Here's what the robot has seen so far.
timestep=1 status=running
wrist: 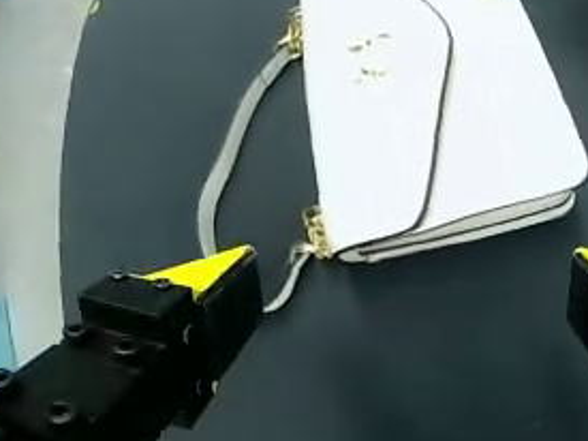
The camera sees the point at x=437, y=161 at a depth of 0.21 m.
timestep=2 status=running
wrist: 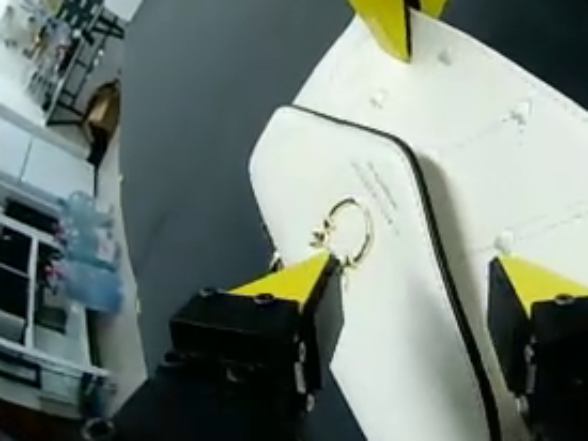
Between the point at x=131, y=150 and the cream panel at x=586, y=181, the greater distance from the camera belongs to the point at x=131, y=150.
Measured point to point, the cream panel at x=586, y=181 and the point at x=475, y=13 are 0.15 m apart.
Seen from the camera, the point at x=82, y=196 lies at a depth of 3.72 m.
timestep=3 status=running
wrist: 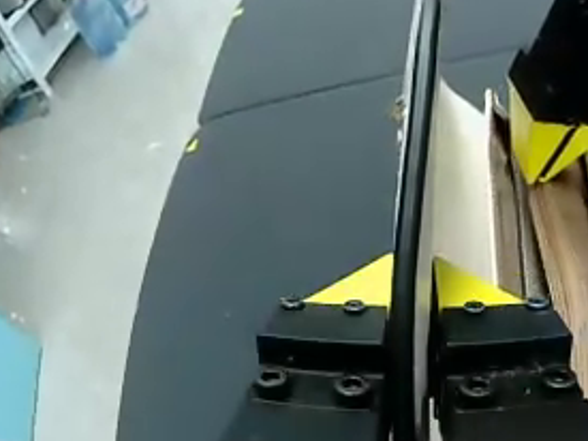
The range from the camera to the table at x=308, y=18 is 0.56 m.
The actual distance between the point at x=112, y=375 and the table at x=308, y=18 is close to 1.28 m.
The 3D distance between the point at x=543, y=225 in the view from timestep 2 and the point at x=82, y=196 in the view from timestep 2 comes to 4.10 m.
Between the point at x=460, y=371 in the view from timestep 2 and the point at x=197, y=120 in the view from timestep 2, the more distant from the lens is the point at x=197, y=120 in the view from timestep 2.
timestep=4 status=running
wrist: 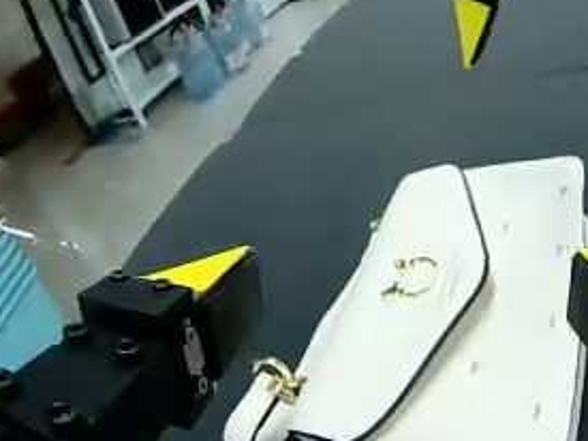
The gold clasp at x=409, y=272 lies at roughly 0.25 m from the camera.
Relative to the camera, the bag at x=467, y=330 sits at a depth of 0.21 m.
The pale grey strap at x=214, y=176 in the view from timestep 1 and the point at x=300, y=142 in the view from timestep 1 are 0.07 m apart.
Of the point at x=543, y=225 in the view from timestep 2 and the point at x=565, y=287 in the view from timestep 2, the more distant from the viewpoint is the point at x=543, y=225 in the view from timestep 2.
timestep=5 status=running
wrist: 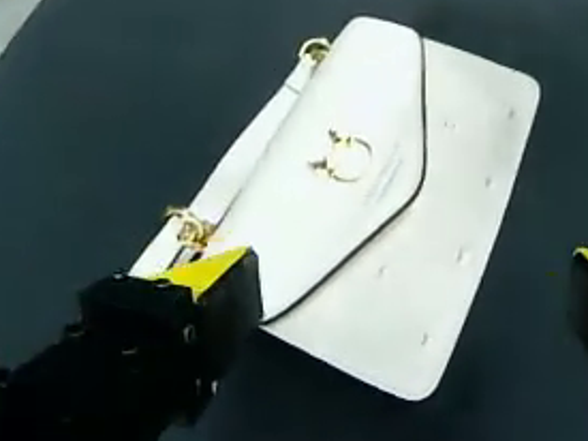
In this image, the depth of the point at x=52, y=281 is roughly 0.29 m.
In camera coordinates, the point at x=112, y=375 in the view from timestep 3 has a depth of 1.35 m.
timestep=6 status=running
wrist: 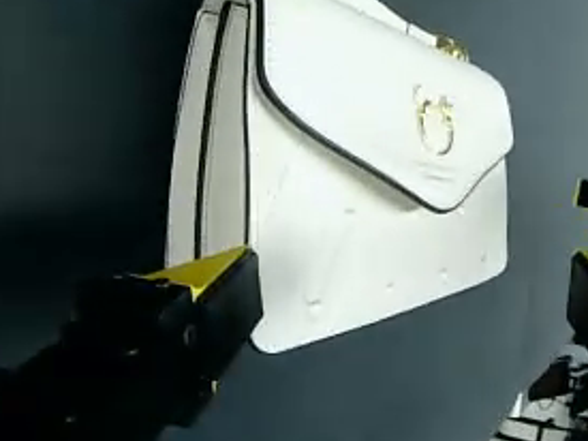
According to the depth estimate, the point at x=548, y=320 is 0.54 m from the camera.
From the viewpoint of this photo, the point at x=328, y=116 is 0.16 m away.
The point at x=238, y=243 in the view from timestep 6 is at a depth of 0.15 m.
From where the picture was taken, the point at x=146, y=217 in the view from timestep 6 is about 0.18 m away.
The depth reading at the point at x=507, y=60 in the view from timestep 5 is 0.31 m.
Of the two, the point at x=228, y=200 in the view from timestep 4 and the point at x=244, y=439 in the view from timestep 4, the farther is the point at x=228, y=200 in the view from timestep 4.
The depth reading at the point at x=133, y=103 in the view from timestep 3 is 2.31 m.
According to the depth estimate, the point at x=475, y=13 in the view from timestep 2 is 0.22 m from the camera.
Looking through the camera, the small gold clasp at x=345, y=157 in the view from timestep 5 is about 0.24 m away.
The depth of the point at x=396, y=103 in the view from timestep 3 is 0.41 m.
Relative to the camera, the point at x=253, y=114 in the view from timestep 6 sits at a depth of 0.15 m.
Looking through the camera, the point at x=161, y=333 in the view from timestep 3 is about 0.38 m away.
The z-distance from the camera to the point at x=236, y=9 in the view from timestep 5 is 0.34 m.
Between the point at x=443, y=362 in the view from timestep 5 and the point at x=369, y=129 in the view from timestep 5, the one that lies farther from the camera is the point at x=369, y=129 in the view from timestep 5.
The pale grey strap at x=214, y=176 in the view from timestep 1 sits 0.32 m from the camera.
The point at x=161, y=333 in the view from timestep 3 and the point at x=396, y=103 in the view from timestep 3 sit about 0.30 m from each other.
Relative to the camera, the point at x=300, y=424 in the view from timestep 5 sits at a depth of 0.26 m.
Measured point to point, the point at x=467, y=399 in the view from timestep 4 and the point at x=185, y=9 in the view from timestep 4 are 4.10 m apart.
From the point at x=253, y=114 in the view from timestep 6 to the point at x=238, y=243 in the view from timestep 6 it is 0.04 m.
